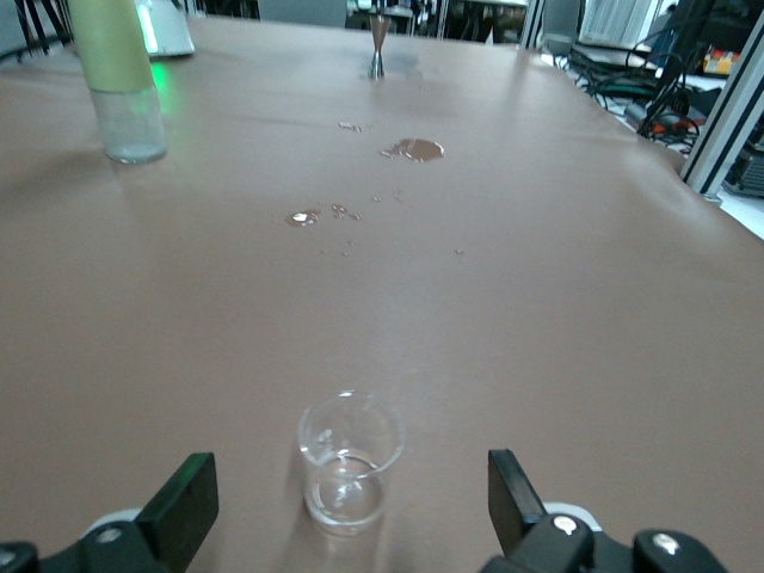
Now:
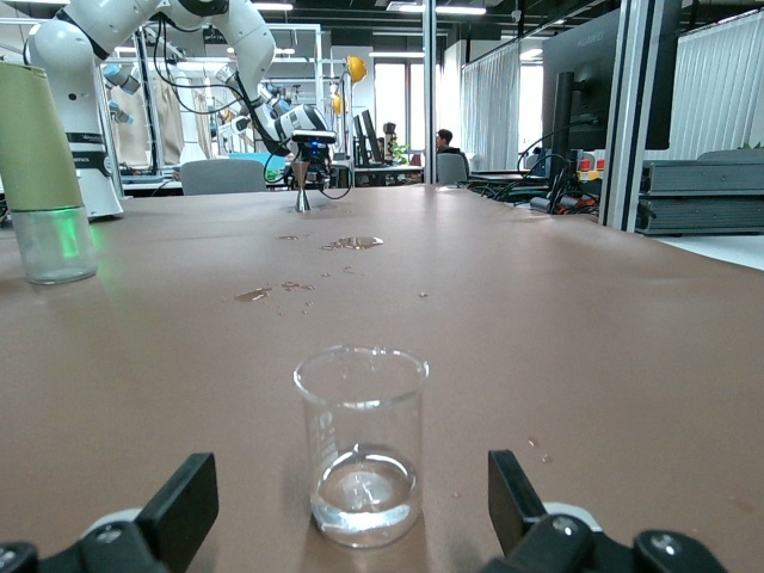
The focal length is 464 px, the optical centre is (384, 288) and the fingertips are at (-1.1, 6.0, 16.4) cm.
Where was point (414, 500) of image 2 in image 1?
[380, 507]
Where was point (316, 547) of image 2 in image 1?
[303, 524]
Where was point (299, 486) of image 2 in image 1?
[301, 465]
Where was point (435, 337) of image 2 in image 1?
[456, 311]
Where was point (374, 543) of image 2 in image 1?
[344, 533]
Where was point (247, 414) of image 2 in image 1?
[273, 379]
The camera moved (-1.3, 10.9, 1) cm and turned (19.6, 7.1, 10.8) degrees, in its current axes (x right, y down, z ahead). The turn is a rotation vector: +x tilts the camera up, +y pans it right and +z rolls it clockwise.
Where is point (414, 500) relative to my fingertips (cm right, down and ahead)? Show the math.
Same point in image 1: (380, 507)
Lens distortion: small
Corrected for the turn = (380, 507) rotated by (-19.6, -7.1, -10.8) degrees = (384, 752)
Parallax in y = 752 - 500 = 252 px
Pixels from centre = 752 - 288 = 464 px
Depth = (focal length * move down - pixels from centre * move ahead) / parallax = (464 * 10.9 - 464 * 1) / 252 = (5057.6 - 464) / 252 = 4593.6 / 252 = 18.2 cm
Right of the camera = (x - centre x) * depth / focal length = (414 - 384) * 18.2 / 464 = 1.2 cm
Down from the camera = (y - centre y) * depth / focal length = (500 - 288) * 18.2 / 464 = 8.3 cm
From the fingertips = (right, down, depth) - fingertips = (1.2, 8.3, 18.2) - (-1.1, 6.0, 16.4) = (2.3, 2.3, 1.8) cm
Between the fingers? no
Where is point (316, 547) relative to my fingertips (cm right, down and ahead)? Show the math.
Same point in image 1: (303, 524)
Lens distortion: small
Corrected for the turn = (303, 524) rotated by (-19.6, -7.1, -10.8) degrees = (287, 813)
Parallax in y = 813 - 547 = 266 px
Pixels from centre = 813 - 288 = 525 px
Depth = (focal length * move down - pixels from centre * move ahead) / parallax = (464 * 10.9 - 525 * 1) / 266 = (5057.6 - 525) / 266 = 4532.6 / 266 = 17.0 cm
Right of the camera ~ -2.5 cm
Down from the camera ~ 9.6 cm
From the fingertips = (right, down, depth) - fingertips = (-2.5, 9.6, 17.0) - (-1.1, 6.0, 16.4) = (-1.4, 3.6, 0.6) cm
Between the fingers? no
